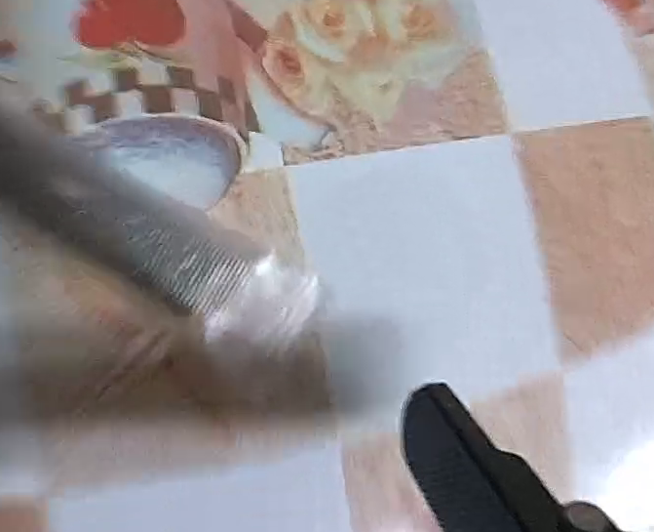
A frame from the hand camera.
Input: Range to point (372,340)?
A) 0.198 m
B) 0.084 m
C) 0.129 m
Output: C)
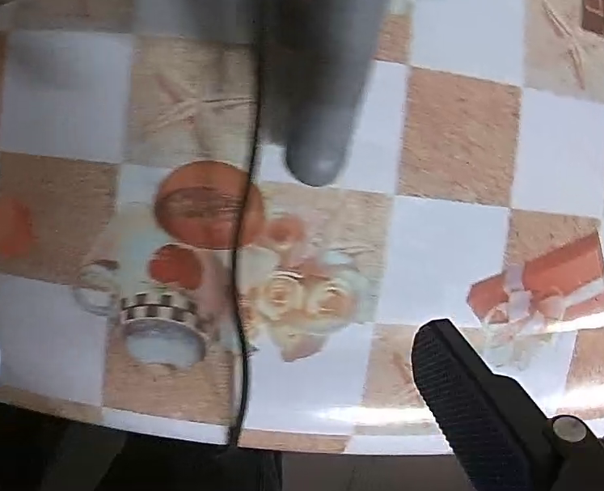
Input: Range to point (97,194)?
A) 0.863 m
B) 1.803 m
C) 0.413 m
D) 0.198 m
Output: D)
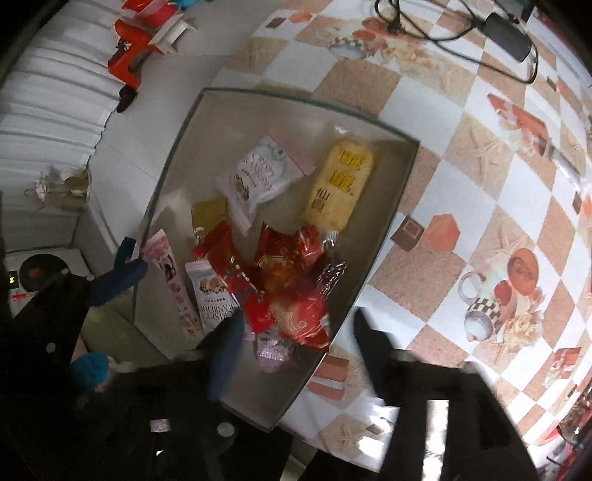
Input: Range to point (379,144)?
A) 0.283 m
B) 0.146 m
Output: B)
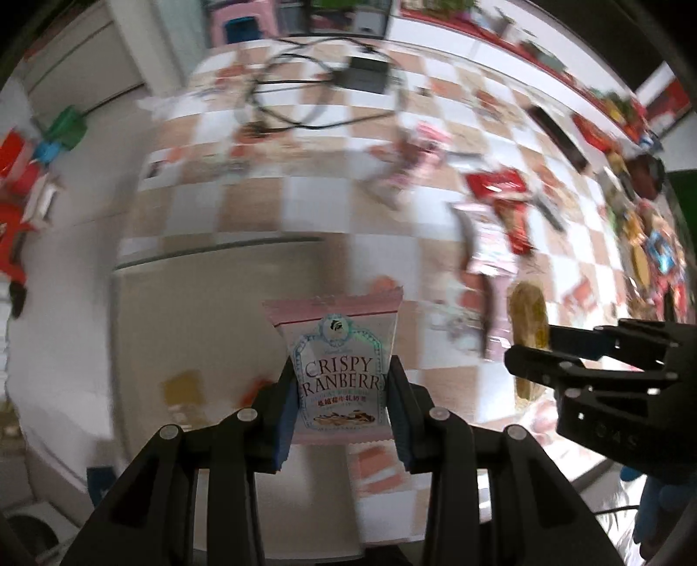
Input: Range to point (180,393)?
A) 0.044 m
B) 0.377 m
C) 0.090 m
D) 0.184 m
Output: D)
